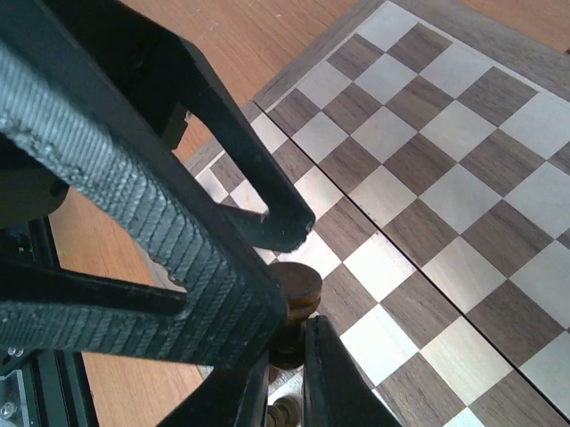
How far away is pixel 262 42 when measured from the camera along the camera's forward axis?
0.321m

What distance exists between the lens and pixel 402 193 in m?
0.205

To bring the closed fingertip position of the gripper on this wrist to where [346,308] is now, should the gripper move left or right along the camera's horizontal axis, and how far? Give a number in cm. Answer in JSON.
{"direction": "right", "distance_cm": 3.3}

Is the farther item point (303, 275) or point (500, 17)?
point (500, 17)

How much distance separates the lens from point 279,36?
0.316m

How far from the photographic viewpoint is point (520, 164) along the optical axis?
0.186 m

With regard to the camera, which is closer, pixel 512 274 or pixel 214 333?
pixel 214 333

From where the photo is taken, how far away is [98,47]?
9.3 cm

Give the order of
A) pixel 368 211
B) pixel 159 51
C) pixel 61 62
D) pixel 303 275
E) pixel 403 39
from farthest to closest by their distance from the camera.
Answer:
pixel 403 39
pixel 368 211
pixel 159 51
pixel 303 275
pixel 61 62

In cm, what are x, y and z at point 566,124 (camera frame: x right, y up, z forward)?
(15.1, 4.7, 18.4)

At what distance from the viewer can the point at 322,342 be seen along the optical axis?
7.3 cm

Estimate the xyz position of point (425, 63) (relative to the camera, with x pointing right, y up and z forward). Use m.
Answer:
(0.092, 0.097, 0.226)

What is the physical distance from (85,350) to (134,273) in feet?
0.830

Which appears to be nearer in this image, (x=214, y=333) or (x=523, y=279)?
(x=214, y=333)

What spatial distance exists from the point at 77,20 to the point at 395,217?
0.564 ft

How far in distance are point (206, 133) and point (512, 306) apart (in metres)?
0.257

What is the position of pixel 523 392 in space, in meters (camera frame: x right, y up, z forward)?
(0.108, -0.082, 0.156)

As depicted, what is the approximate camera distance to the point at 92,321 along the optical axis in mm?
57

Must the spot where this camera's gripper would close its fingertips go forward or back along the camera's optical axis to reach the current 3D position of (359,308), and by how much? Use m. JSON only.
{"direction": "forward", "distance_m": 0.098}

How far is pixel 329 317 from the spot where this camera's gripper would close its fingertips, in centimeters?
10.9

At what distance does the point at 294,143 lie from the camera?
0.799 ft

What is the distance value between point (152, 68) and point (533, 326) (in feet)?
0.641

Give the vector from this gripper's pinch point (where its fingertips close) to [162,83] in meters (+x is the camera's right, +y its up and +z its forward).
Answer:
(-0.041, 0.075, 0.018)

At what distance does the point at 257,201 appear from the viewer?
0.240 metres

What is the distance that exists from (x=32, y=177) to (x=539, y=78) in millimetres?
247

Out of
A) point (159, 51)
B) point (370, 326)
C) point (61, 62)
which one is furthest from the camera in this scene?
point (370, 326)

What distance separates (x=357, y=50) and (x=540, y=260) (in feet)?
0.579
